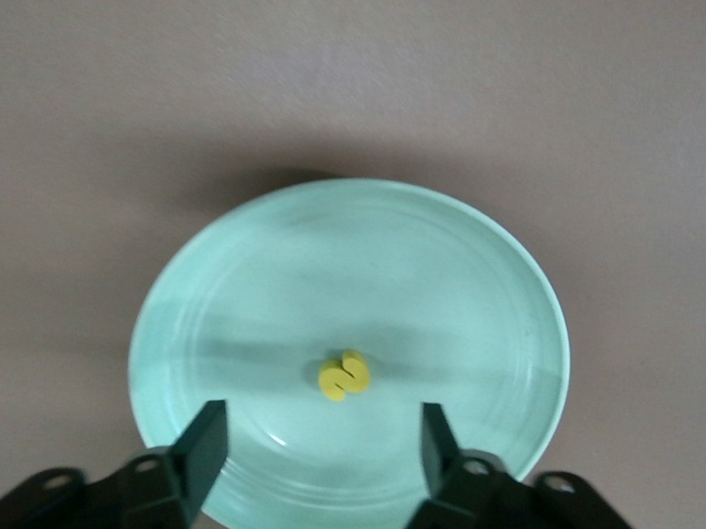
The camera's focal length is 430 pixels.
displacement to the blue plate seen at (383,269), fingertip origin, gripper axes -> Right 0.024m, up 0.054m and forward 0.039m.
